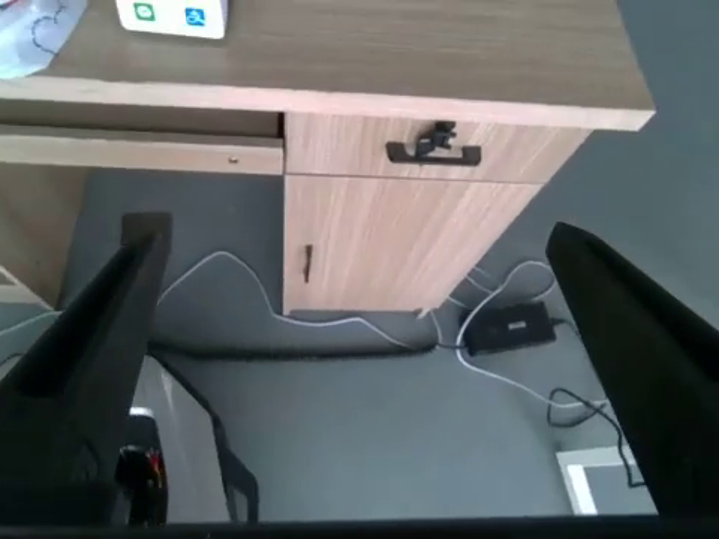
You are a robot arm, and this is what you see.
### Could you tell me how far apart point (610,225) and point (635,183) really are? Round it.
7 inches.

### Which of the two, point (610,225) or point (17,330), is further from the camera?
Point (610,225).

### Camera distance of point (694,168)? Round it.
60 inches.

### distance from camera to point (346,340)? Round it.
44 inches.

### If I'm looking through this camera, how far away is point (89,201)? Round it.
43 inches.

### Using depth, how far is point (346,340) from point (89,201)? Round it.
27 inches.

